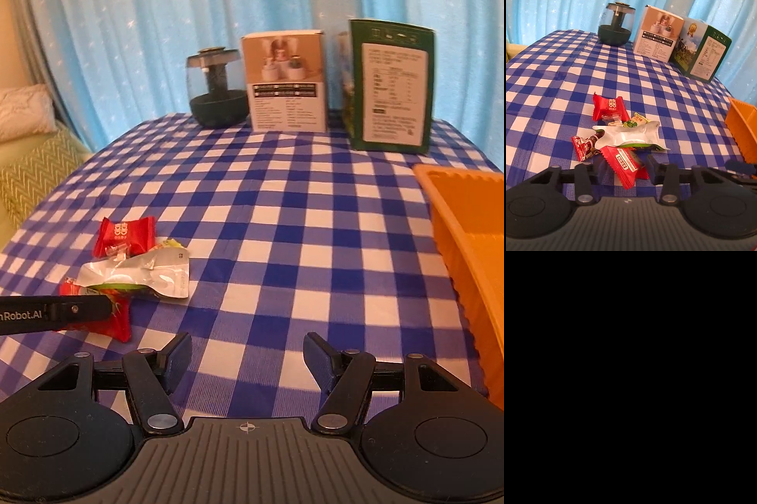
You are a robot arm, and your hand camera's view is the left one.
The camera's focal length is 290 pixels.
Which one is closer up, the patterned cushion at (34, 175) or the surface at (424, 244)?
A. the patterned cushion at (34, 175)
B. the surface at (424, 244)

B

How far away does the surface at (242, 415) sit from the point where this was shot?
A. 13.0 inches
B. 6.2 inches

B

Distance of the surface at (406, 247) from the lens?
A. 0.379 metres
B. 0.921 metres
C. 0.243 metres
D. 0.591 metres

C

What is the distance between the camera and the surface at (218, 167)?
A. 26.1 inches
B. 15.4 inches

B

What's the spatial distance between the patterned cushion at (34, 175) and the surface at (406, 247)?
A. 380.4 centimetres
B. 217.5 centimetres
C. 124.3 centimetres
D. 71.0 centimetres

C

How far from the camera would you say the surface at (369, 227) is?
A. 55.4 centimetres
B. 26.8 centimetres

B

